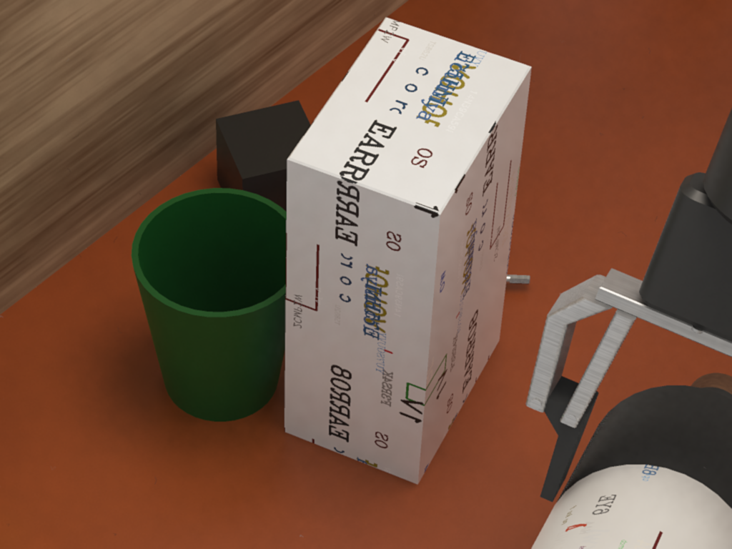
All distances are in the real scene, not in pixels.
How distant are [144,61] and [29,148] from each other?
0.247 ft

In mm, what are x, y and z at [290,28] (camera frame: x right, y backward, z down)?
(-39, -1192, -127)

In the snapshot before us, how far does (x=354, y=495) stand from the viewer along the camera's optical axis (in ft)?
3.46

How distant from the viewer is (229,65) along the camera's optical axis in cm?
116.3

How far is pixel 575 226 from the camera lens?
3.832ft

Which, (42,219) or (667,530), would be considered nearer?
(667,530)

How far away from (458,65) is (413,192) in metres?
0.08

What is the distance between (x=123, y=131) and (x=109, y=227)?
2.35 inches

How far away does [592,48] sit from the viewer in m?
1.26

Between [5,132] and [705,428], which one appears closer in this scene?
[705,428]

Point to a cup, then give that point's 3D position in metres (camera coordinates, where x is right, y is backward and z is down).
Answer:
(215, 274), at (-0.071, -1.085, 0.000)

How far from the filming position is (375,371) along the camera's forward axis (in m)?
1.01

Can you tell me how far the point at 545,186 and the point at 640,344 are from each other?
11.2 cm

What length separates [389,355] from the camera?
1.00 metres

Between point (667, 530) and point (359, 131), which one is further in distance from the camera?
point (359, 131)

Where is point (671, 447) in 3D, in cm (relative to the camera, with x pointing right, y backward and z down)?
(12.3, -93.1, 7.0)

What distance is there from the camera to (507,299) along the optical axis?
44.67 inches

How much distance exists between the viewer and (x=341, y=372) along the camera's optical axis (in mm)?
1023
